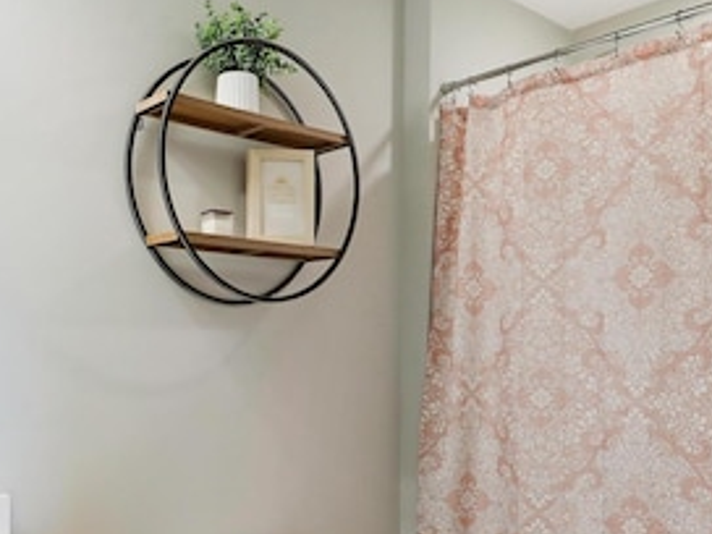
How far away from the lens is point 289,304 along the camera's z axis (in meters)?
2.13

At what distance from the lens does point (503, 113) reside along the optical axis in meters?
2.34

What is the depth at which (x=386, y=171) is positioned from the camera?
247 cm

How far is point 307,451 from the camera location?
214 cm

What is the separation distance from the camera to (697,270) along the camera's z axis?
198 cm

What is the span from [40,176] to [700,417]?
1594 millimetres

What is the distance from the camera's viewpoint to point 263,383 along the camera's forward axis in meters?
2.05

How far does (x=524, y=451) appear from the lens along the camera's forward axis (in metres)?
2.17

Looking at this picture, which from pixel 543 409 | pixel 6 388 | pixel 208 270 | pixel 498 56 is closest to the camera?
pixel 6 388

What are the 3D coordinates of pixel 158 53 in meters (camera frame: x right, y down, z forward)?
(-0.48, -0.50, 1.89)

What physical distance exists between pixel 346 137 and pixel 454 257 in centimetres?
52

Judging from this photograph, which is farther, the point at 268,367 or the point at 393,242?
the point at 393,242

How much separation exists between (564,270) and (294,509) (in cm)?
96

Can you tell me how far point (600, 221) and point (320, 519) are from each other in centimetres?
108

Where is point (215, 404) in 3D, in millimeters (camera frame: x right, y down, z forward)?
(-359, 351, 1921)

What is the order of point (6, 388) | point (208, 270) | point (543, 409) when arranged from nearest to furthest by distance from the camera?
point (6, 388)
point (208, 270)
point (543, 409)

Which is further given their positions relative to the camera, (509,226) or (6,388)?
(509,226)

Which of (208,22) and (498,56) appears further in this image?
(498,56)

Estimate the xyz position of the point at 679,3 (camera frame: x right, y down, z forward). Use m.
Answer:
(1.03, -0.84, 2.90)

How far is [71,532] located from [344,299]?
3.42ft

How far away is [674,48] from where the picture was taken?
81.6 inches

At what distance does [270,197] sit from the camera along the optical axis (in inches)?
79.2

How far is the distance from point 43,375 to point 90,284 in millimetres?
234
